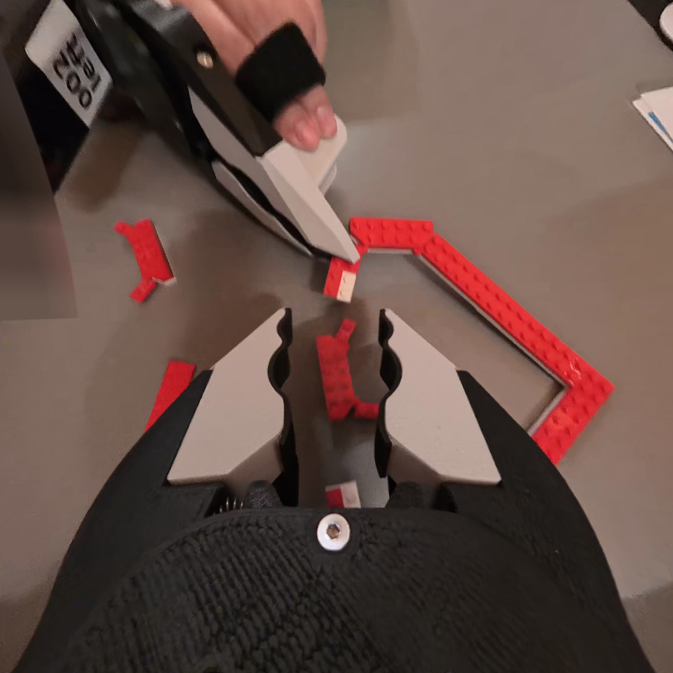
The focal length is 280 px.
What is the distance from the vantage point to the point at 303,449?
15.7 centimetres

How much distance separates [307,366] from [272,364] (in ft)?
0.241

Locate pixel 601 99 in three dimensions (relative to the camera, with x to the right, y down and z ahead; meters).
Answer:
(0.198, -0.178, 0.212)

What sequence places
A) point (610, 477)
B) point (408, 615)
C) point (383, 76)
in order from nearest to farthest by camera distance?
point (408, 615), point (610, 477), point (383, 76)

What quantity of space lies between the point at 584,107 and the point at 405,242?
192 mm

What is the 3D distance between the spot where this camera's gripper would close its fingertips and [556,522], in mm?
118

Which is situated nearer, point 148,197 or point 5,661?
point 5,661

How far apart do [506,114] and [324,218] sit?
18.8 cm

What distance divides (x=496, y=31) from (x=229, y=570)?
1.254 ft

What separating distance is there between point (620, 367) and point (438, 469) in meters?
0.168

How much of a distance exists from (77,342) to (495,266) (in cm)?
27.2

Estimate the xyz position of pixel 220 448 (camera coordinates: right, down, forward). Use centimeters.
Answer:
(-2.8, 2.7, 6.9)

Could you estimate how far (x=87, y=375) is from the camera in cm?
17.5

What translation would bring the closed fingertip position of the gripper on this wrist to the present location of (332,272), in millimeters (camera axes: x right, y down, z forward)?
(-2, -22, 2)

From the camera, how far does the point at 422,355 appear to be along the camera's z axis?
0.101 meters

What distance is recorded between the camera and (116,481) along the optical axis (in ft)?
0.204

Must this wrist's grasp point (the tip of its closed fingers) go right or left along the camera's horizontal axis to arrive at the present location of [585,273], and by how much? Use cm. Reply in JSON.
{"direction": "right", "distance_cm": 15.5}

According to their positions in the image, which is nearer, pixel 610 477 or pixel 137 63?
pixel 137 63

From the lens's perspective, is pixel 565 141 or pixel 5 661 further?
pixel 565 141

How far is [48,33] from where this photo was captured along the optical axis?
11.9 centimetres

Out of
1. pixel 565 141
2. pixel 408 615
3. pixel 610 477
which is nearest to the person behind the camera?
pixel 408 615

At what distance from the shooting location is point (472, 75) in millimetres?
225

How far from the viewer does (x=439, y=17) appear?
24.5 cm

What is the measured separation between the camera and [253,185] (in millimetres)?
160

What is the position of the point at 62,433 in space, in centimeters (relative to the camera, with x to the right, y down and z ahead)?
(-16.2, 5.7, 16.6)

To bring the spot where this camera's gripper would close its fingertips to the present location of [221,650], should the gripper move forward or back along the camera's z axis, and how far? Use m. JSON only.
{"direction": "back", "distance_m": 0.115}

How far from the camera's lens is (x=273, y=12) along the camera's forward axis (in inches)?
4.60
